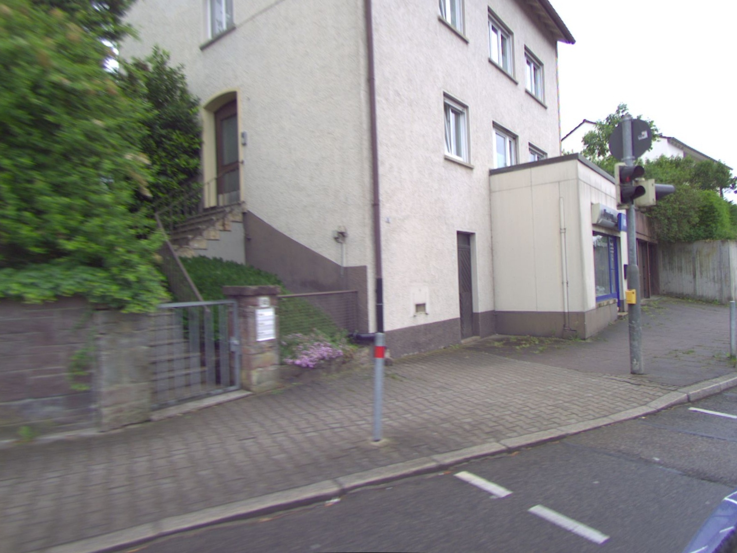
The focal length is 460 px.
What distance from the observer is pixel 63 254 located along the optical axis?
420 centimetres

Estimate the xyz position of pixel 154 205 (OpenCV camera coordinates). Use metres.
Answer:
(-4.51, -1.44, 9.63)

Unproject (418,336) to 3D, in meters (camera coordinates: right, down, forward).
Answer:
(0.91, 1.06, 8.36)

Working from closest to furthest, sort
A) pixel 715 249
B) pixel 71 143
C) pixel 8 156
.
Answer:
pixel 8 156 → pixel 71 143 → pixel 715 249

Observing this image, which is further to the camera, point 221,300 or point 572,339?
point 572,339

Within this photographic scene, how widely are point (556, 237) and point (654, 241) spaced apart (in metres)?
13.7

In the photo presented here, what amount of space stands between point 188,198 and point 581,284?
8824 millimetres

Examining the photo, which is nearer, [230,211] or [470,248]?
[230,211]

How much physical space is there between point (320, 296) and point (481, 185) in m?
5.05

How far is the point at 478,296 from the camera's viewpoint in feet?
34.4

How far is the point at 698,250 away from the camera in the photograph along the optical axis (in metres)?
19.8

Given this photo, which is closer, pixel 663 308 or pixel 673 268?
pixel 663 308

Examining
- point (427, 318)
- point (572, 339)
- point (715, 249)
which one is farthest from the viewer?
point (715, 249)

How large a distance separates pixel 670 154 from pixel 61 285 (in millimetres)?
26614

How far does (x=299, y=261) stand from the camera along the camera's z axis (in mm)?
8365

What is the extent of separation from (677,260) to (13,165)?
77.6 feet

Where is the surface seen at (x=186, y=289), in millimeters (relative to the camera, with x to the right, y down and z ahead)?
(-2737, 191, 6900)

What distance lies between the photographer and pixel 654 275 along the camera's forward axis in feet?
67.2

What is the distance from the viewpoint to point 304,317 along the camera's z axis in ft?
23.6

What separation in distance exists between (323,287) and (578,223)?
5846 millimetres

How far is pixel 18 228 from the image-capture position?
4.05 m

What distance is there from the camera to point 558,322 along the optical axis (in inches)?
402

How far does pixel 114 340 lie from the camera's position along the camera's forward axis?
4.33 m
